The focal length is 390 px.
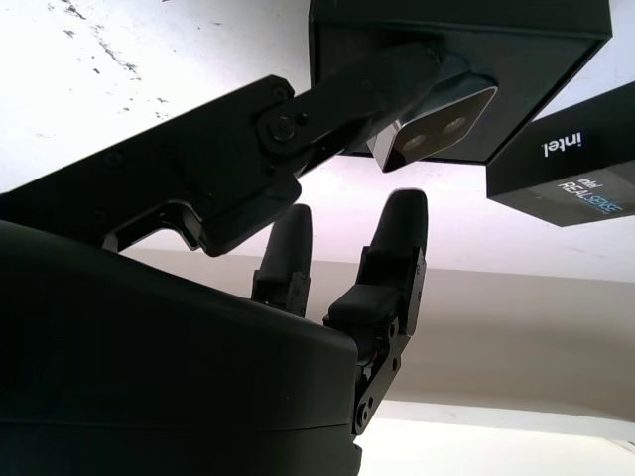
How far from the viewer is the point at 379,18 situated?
0.11 meters

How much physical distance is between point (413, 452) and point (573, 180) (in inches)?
25.00

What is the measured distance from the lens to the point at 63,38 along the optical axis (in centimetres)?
18.4

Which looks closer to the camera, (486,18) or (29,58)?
(486,18)

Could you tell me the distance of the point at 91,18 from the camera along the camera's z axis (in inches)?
6.71

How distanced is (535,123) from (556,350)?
2.047 feet

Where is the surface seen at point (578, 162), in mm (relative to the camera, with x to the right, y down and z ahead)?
(130, -40, 199)

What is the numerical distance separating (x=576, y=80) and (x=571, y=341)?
658mm

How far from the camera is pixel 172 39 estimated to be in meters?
0.18

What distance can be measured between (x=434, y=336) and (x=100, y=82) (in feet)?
2.12

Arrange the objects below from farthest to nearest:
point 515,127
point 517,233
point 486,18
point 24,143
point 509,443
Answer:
point 509,443
point 517,233
point 24,143
point 515,127
point 486,18

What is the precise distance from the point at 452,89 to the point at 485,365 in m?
0.69

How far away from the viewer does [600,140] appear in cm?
19.1

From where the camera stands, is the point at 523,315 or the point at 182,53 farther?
the point at 523,315

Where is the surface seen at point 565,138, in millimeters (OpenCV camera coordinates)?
(127, -54, 205)

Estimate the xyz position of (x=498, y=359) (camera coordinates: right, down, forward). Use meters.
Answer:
(0.312, 0.218, 0.702)

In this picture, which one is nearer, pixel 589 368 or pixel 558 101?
pixel 558 101

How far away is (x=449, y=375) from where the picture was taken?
0.70 m

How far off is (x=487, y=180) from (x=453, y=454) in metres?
0.62

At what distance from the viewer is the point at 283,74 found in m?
0.19

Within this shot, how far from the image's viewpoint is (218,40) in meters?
0.18

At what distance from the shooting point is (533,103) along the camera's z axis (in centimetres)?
14.4

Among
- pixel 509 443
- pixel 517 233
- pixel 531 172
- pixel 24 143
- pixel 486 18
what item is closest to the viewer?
pixel 486 18
